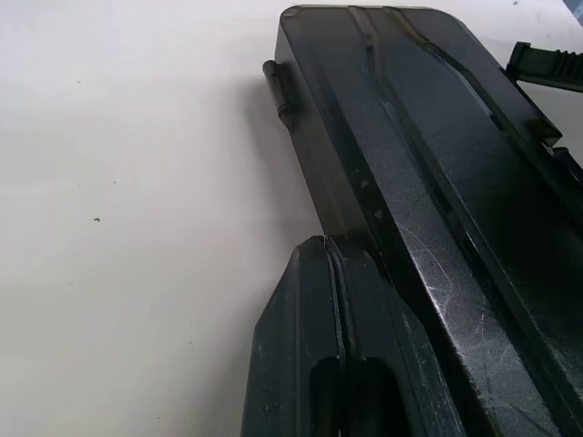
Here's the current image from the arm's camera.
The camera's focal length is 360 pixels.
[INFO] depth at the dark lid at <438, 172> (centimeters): 9.2
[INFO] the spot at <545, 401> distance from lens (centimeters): 6.5
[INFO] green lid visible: false
